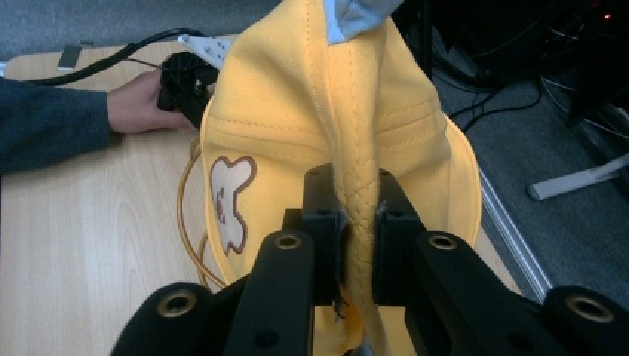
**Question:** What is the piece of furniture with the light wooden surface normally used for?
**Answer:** It is normally used as a surface for placing objects and working.

**Question:** what is distance of the yellow fabric near (349, 134) to the camera
**Answer:** 8.2 cm

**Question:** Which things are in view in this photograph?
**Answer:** Yellow fabric item, black gripper, person's hand, table, cables, carpet

**Question:** Determine whether the spot at pixel (254, 104) or the spot at pixel (505, 144) is closer to the camera.
**Answer:** The spot at pixel (254, 104)

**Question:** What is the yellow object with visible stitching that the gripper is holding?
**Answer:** A fabric hat

**Question:** Which is at less depth: the spot at pixel (537, 291) or the spot at pixel (205, 27)?
**Answer:** The spot at pixel (537, 291)

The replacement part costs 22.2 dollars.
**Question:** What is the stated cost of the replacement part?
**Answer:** The replacement part costs 22.2 dollars.

